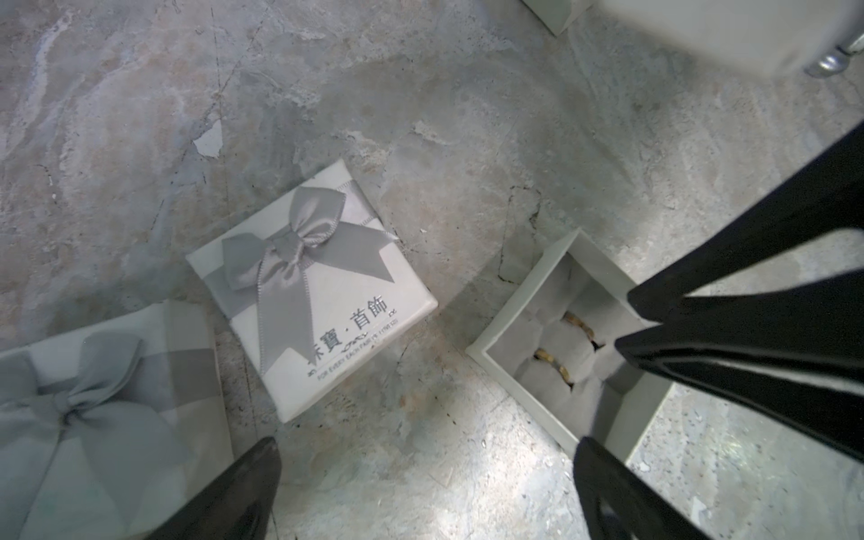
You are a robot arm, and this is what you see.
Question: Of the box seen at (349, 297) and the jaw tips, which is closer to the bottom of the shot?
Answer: The jaw tips

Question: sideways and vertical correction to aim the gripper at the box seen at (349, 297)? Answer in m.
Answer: Left by 0.031 m, then up by 0.026 m

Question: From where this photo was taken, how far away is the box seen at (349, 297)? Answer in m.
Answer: 0.121 m

